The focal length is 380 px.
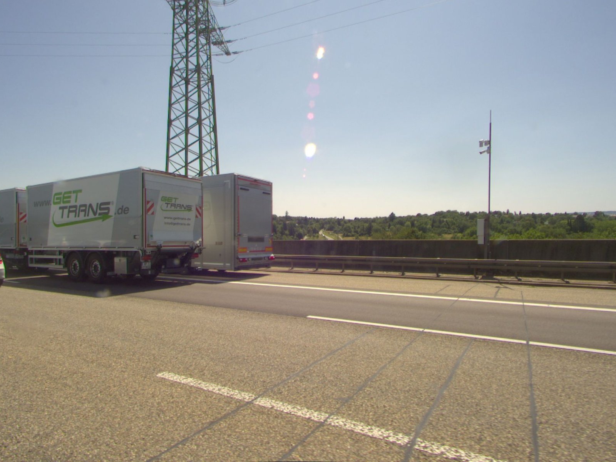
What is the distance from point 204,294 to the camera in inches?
409

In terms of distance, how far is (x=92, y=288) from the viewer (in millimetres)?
11600

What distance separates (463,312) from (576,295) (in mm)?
4859

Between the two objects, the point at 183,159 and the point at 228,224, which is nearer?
the point at 228,224

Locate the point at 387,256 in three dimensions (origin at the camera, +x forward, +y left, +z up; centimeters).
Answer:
(1675, -350, -106)

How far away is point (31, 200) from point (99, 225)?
15.9 feet

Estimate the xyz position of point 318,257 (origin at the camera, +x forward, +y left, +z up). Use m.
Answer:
(17.01, -0.47, -1.17)

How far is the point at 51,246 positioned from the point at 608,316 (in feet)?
56.5

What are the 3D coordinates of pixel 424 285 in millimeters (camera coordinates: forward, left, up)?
(12757, -3868, -1761)

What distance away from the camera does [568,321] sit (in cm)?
716

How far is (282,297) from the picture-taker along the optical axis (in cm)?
1003

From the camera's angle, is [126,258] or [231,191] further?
[231,191]

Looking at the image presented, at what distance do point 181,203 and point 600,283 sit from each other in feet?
45.4

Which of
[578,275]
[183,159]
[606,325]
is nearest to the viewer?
[606,325]

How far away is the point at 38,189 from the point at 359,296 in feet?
43.4

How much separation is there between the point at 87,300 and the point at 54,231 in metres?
6.47

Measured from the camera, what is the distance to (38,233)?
47.8 feet

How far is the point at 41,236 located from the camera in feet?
47.7

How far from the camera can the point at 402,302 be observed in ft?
30.5

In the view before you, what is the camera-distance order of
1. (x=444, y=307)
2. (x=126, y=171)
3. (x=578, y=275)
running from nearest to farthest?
1. (x=444, y=307)
2. (x=126, y=171)
3. (x=578, y=275)

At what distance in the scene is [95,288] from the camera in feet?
38.2

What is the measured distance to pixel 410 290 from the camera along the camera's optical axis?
1147 cm

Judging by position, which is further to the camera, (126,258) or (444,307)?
(126,258)
